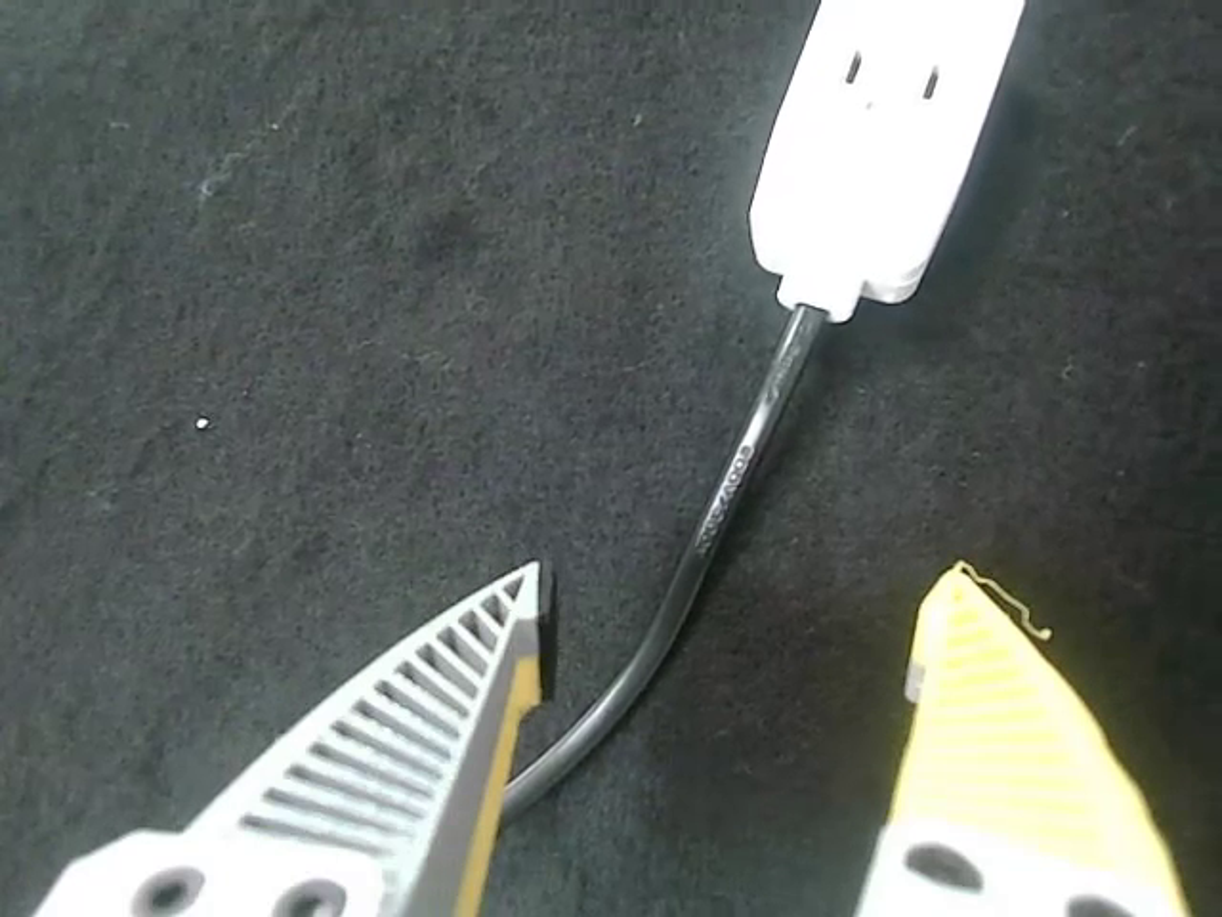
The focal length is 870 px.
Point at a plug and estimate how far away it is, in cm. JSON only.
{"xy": [875, 132], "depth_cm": 13.5}
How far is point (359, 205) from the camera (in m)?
0.175
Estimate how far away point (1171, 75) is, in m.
0.143
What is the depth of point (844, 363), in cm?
14.7
